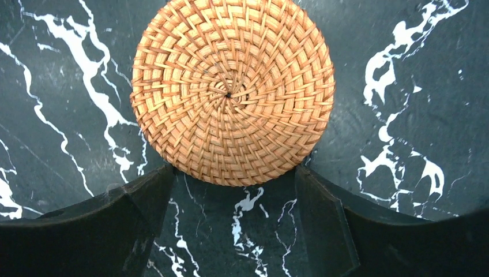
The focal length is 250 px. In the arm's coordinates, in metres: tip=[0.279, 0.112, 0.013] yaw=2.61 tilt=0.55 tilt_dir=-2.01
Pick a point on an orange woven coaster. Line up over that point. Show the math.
Orange woven coaster: pixel (233, 81)
Spot straight below the gripper: (231, 170)
Offset right in the picture ~ 0.002 m
Offset up in the picture ~ 0.053 m
Picture right, in the arm's axes = (cos(yaw), sin(yaw)) = (cos(2.61), sin(2.61)) = (-0.862, 0.507)
Picture up, in the arm's axes = (-sin(yaw), cos(yaw)) = (-0.507, -0.862)
Move = offset right * picture right + offset up * picture up = 0.002 * (-0.862, 0.507) + 0.053 * (-0.507, -0.862) = (-0.029, -0.045) m
New position = tip + move = (0.279, 0.112) + (-0.029, -0.045) = (0.250, 0.067) m
Length of the move = sqrt((-0.029)**2 + (-0.045)**2) = 0.054 m
Already lined up (within 0.02 m)? 0.054 >= 0.02, so no
